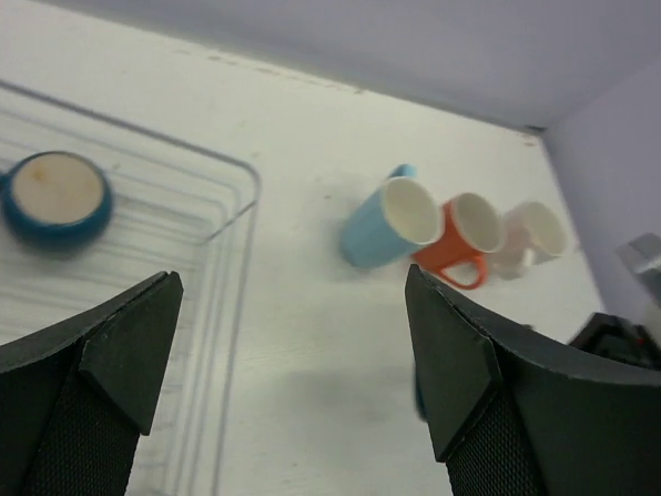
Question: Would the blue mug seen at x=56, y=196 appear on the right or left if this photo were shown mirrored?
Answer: right

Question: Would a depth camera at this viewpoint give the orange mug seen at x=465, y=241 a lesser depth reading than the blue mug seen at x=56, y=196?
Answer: no

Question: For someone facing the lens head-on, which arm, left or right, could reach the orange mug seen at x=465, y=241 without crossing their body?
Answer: left

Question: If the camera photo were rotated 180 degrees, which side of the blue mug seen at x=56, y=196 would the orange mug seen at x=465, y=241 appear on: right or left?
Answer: left

